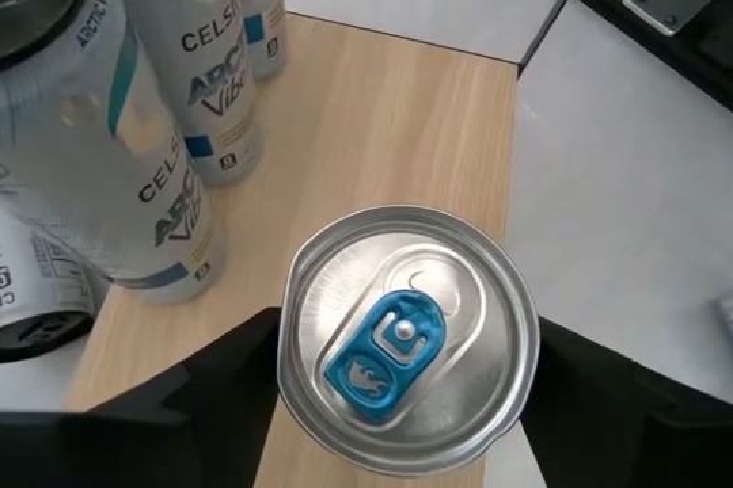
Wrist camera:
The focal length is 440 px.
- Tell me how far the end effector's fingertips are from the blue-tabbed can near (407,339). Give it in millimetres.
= 24
